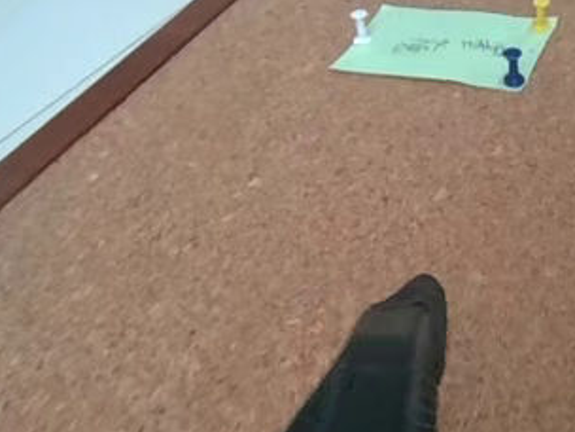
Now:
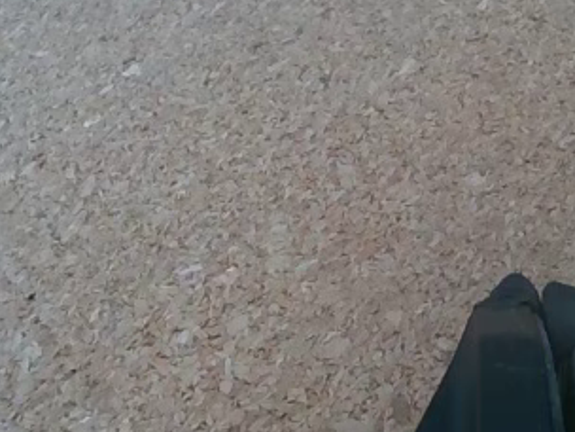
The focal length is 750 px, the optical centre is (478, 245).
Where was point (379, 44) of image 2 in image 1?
[423, 176]
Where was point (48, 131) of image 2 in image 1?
[198, 221]
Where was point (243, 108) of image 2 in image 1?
[329, 215]
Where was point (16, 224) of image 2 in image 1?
[180, 283]
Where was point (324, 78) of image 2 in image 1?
[384, 198]
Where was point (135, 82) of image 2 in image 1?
[256, 190]
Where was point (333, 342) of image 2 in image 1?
hidden
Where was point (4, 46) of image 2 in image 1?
[166, 156]
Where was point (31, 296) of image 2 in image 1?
[192, 331]
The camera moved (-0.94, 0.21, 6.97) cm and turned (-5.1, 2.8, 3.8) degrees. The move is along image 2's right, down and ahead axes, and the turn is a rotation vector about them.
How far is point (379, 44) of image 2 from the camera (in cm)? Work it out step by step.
Same point in image 1: (423, 176)
Lens distortion: small
Corrected for the turn = (423, 176) rotated by (5.1, -2.8, -3.8) degrees = (378, 113)
Parallax in y = 113 - 44 = 69 px
Pixels from centre = 113 - 245 = -132 px
Depth = (focal length * move down - pixels from centre * move ahead) / parallax = (750 * 0.21 - (-132) * 6.97) / 69 = (157.5 - (-920.04)) / 69 = 1077.54 / 69 = 15.6 cm
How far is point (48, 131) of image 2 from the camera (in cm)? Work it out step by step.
Same point in image 1: (198, 221)
Lens distortion: too large to triangulate
Depth by eye: about 14.9 cm
